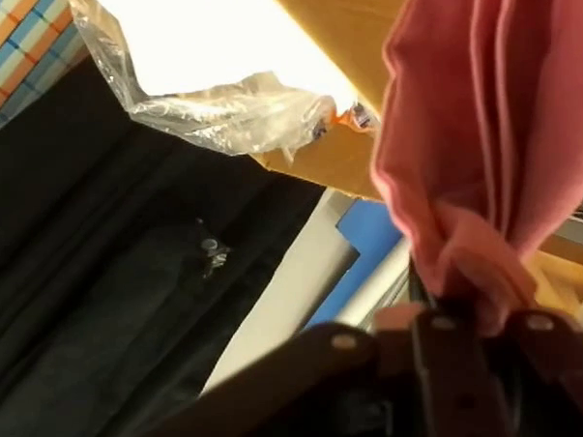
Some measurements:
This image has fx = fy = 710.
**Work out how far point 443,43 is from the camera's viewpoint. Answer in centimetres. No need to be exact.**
about 15 cm

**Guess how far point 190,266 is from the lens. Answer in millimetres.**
about 829 mm

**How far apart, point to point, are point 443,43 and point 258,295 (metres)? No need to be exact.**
about 0.85 m

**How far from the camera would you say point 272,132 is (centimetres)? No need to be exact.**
about 58 cm

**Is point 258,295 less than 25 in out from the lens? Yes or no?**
no

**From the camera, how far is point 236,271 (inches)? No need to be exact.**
about 35 in

